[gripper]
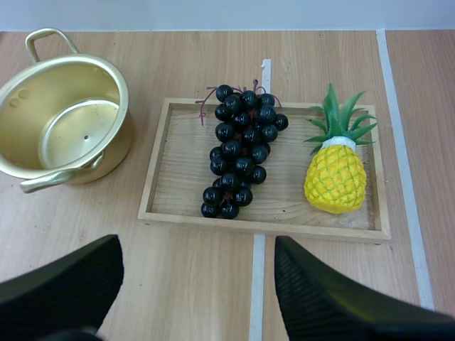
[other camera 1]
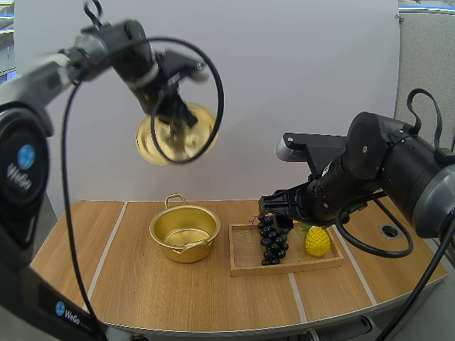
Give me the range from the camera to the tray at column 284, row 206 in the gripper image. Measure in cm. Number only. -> 30.5
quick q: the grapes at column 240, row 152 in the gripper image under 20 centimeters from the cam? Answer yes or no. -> No
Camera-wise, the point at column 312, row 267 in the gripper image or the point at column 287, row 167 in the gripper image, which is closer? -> point at column 312, row 267 in the gripper image
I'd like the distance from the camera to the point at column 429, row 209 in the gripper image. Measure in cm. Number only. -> 29.8
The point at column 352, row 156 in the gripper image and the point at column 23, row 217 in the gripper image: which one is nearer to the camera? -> point at column 352, row 156 in the gripper image
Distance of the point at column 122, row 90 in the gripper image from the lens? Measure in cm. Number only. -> 30.5
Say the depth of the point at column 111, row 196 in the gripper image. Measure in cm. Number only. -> 33.6
